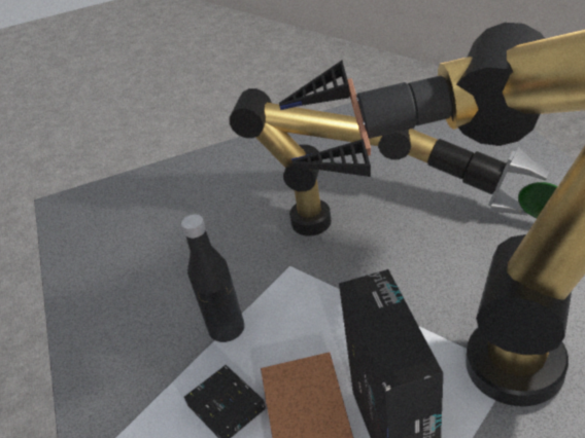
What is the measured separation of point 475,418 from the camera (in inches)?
33.92

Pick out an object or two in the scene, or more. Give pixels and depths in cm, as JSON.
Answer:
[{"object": "box", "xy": [312, 437], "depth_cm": 85.2}, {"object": "bottle", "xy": [212, 284], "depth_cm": 94.2}]

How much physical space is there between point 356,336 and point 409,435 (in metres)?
0.125

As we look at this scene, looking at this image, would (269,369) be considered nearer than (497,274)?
No

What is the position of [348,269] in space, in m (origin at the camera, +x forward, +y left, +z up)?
(1.112, -0.097, -0.089)

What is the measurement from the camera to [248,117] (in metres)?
1.048

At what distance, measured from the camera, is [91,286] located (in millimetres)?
1171

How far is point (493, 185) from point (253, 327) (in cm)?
46.1

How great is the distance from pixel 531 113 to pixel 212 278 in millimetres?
486

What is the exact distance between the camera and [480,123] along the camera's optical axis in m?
0.774

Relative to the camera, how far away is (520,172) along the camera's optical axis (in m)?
1.028

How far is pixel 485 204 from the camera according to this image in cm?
119.2

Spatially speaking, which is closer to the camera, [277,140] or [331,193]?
[277,140]

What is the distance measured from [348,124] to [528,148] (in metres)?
0.439

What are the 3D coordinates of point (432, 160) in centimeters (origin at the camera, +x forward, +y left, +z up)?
(109.9, -23.9, 10.0)

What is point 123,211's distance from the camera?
52.23 inches

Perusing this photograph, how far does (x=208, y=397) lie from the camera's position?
92.1cm
